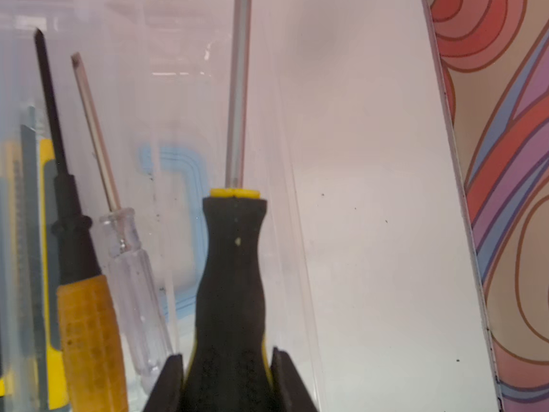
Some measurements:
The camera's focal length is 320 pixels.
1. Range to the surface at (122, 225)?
The surface at (122, 225) sits about 13.2 cm away.
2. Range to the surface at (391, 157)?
The surface at (391, 157) sits about 35.1 cm away.
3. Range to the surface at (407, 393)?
The surface at (407, 393) sits about 33.5 cm away.
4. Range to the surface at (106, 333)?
The surface at (106, 333) sits about 12.0 cm away.
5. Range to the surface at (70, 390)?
The surface at (70, 390) sits about 11.4 cm away.
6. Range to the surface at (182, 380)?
The surface at (182, 380) sits about 8.0 cm away.
